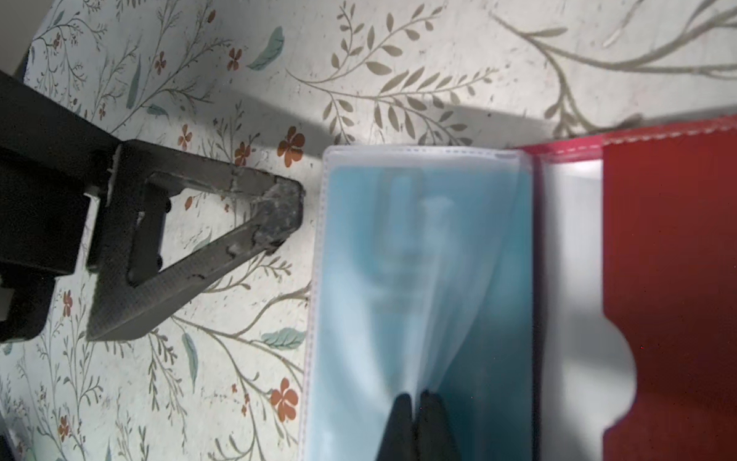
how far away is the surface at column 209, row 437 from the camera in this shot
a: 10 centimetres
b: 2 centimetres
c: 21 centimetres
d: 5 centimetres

c

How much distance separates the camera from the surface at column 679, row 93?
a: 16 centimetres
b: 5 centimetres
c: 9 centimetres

c

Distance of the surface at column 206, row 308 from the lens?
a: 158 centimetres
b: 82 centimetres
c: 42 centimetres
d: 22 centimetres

d

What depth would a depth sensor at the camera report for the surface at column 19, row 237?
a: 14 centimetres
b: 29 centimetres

a

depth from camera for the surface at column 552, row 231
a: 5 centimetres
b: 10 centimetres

b

